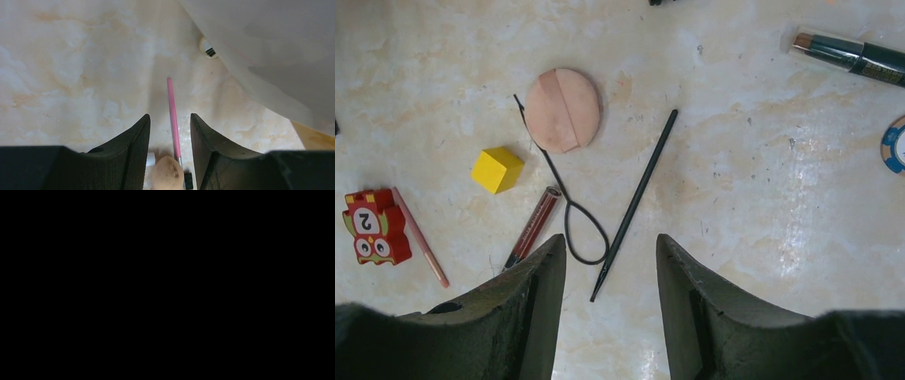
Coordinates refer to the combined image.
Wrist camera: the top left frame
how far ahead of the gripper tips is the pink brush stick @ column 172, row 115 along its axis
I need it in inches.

0.7 inches.

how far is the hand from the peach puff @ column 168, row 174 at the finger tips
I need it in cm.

5.8 centimeters.

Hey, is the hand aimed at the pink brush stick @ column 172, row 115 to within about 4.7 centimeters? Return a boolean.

True

